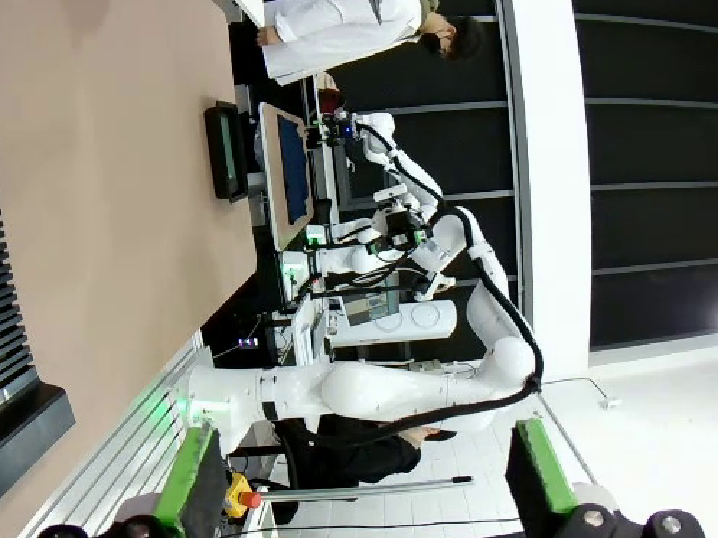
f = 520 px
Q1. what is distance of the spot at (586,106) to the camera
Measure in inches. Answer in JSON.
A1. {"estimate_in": 184.6}

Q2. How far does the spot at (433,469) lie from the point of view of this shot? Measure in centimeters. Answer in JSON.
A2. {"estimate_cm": 413.4}

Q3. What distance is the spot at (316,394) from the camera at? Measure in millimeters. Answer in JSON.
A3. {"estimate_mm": 1034}

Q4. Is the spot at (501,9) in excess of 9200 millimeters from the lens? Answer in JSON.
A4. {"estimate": false}

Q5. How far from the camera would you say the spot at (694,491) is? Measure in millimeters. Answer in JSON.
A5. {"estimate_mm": 3135}

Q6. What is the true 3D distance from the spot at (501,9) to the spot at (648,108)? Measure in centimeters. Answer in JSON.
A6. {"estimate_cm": 182.7}

